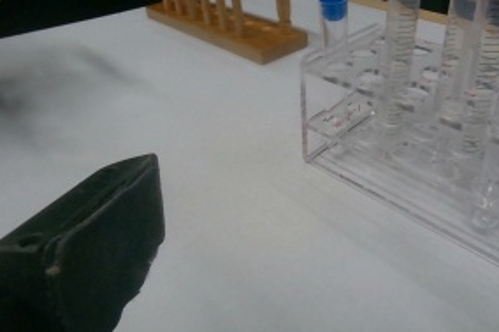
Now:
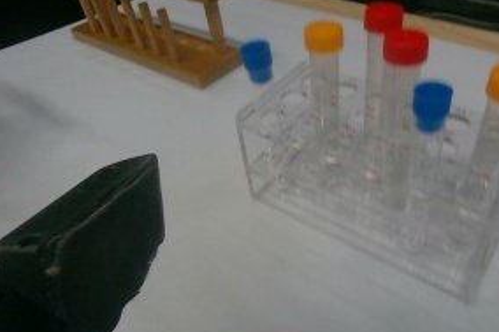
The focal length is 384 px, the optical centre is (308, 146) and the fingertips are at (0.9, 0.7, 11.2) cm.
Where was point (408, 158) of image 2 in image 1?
[491, 110]
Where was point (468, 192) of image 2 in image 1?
out of view
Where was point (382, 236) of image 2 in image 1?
[449, 206]
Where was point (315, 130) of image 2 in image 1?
[384, 80]
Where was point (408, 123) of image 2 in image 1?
[498, 63]
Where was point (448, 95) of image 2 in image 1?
out of view
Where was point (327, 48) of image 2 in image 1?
out of view
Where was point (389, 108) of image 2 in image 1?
[474, 51]
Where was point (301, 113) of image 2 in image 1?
[370, 65]
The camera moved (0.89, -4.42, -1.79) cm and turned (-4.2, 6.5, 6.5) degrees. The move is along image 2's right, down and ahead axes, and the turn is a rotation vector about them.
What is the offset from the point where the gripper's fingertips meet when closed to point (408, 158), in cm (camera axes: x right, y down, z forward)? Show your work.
In image 1: (491, 110)
Lens distortion: small
With the camera's turn undone = (491, 110) rotated by (4.2, -6.5, -6.5) degrees = (435, 66)
Disparity in y = 66 − 158 = -92 px
Pixels from centre = 66 − 146 = -80 px
Depth = (focal length × move down − pixels from centre × move ahead) ÷ disparity = (384 × (-4.42) − (-80) × (-1.79)) ÷ (-92) = (-1697.28 − 143.2) ÷ (-92) = -1840.48 ÷ (-92) = 20.0 cm
Right of the camera = (x − centre x) × depth ÷ focal length = (408 − 308) × 20.0 ÷ 384 = 5.2 cm
Down from the camera = (y − centre y) × depth ÷ focal length = (158 − 146) × 20.0 ÷ 384 = 0.6 cm
From the fingertips = (right, down, depth) − fingertips = (5.2, 0.6, 20.0) − (0.9, 0.7, 11.2) = (4.3, -0.1, 8.8) cm
Between the fingers? no
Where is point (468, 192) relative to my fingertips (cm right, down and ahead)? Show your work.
In image 1: out of view, so can't triangulate
Depth ≈ 17.8 cm
Right of the camera = (x − centre x) × depth ÷ focal length = (468 − 308) × 17.8 ÷ 384 = 7.4 cm
Down from the camera = (y − centre y) × depth ÷ focal length = (192 − 146) × 17.8 ÷ 384 = 2.1 cm
From the fingertips = (right, down, depth) − fingertips = (7.4, 2.1, 17.8) − (0.9, 0.7, 11.2) = (6.5, 1.4, 6.6) cm
Between the fingers? no
